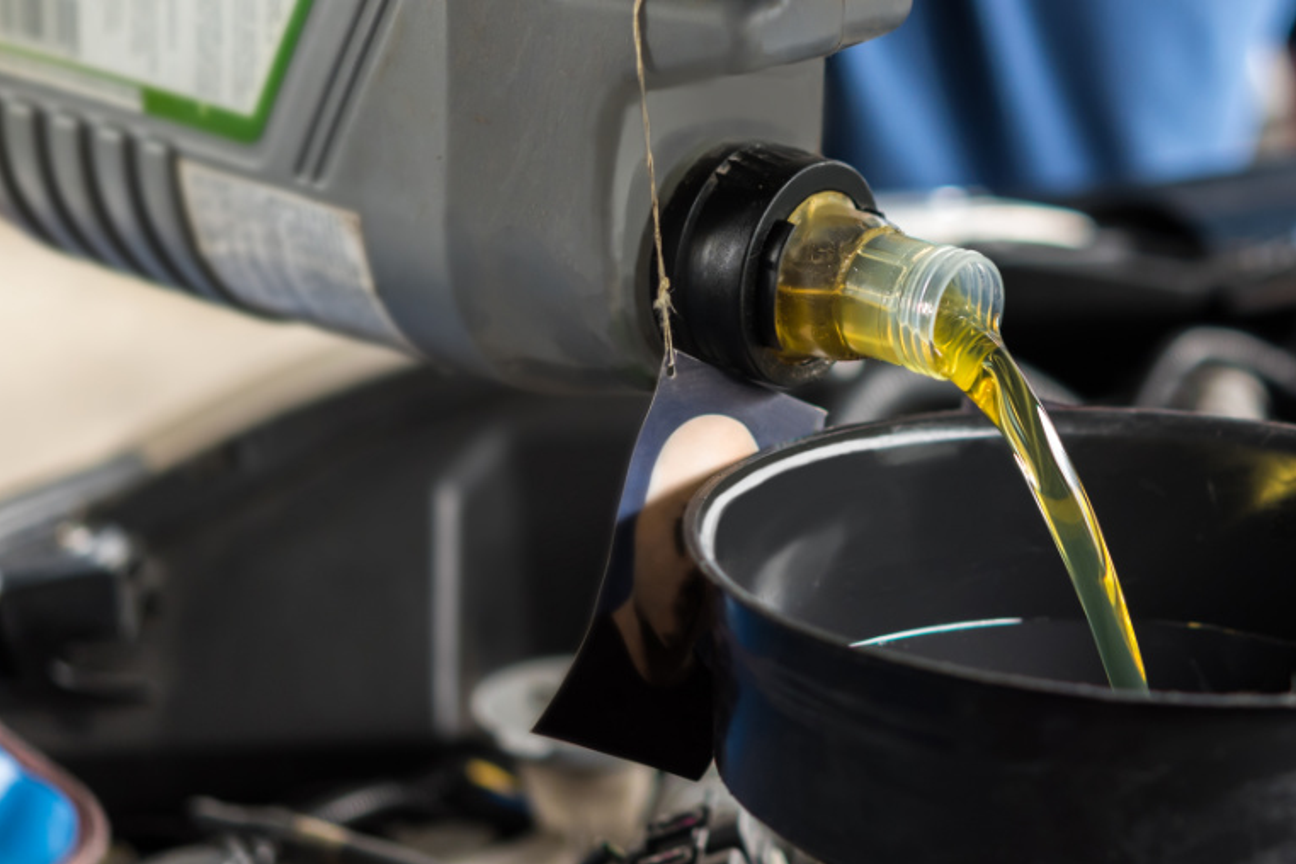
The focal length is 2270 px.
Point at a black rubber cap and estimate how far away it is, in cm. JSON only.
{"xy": [740, 252], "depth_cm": 39.6}
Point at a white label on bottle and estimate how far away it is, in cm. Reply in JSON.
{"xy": [286, 252], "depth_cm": 47.6}
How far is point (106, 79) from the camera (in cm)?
49.7
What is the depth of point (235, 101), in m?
0.468
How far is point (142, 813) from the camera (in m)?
0.622
